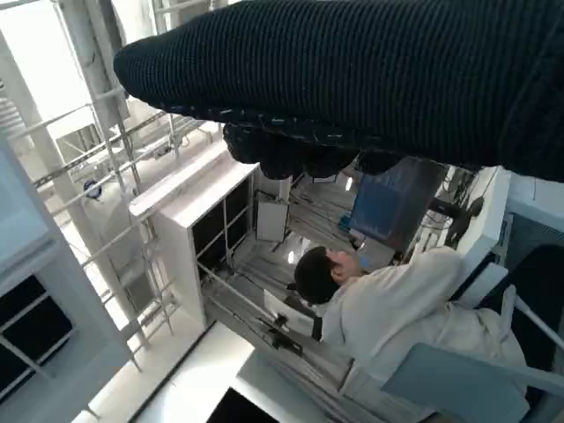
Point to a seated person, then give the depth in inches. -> x=388, y=304, 39.8 inches
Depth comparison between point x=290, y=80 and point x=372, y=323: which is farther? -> Point x=372, y=323
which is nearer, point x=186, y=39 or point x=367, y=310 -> Point x=186, y=39
